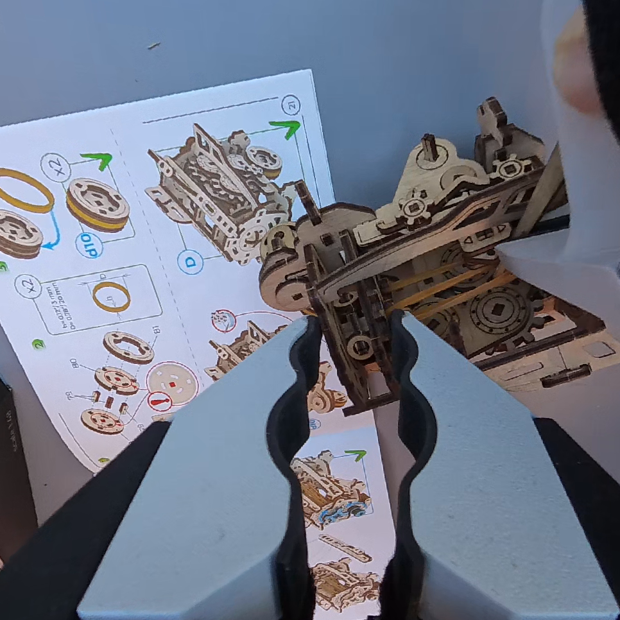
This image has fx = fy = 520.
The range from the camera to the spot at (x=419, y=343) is 12 cm.
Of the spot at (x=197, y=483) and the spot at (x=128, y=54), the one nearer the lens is the spot at (x=197, y=483).
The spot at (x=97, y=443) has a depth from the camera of 25 cm.
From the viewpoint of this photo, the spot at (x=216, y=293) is 22 cm away.
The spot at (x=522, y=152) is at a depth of 16 cm.
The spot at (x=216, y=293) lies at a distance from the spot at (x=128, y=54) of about 8 cm.
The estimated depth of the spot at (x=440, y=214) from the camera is 15 cm.
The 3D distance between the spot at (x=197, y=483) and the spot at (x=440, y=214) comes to 11 cm.
